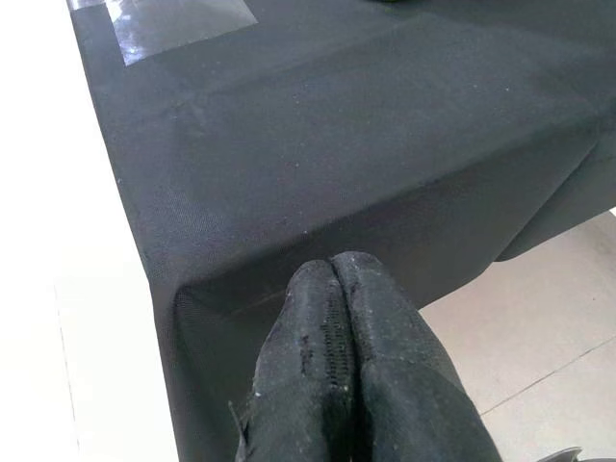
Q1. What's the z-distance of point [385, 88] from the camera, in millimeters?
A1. approximately 213 mm

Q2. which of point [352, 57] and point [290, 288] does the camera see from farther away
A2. point [352, 57]

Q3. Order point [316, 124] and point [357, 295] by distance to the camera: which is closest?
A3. point [357, 295]

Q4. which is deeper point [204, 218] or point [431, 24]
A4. point [431, 24]

